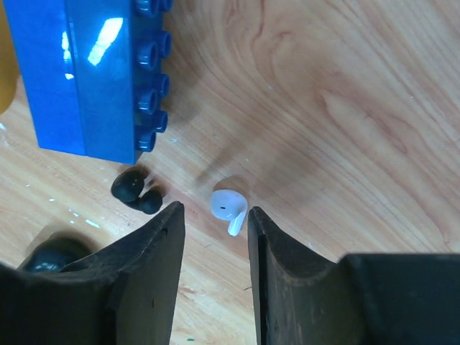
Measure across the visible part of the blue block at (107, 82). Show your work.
Real size ≈ 4.9 cm
Edge pixels: (24, 82), (169, 82)
Apparent size = 169 - 24 = 145 px
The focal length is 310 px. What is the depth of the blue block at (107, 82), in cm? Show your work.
Distance = focal length × real size / apparent size = 310 × 4.9 / 145 = 10.5 cm
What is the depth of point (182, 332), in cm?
24.5
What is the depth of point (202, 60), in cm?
12.2
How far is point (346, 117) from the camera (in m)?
0.128
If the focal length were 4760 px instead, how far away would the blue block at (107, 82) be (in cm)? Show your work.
Distance = focal length × real size / apparent size = 4760 × 4.9 / 145 = 160.9 cm
